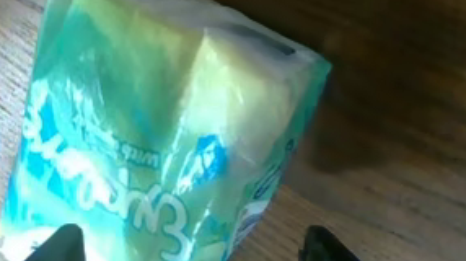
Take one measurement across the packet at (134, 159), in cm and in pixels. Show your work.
Actual size ≈ 5.0 cm
Edges: (25, 106), (258, 220)
Size in the image = √((258 − 25)² + (220 − 106)²) = 259 px
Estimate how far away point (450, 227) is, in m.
0.10
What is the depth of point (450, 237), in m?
0.10
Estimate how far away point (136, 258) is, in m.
0.10
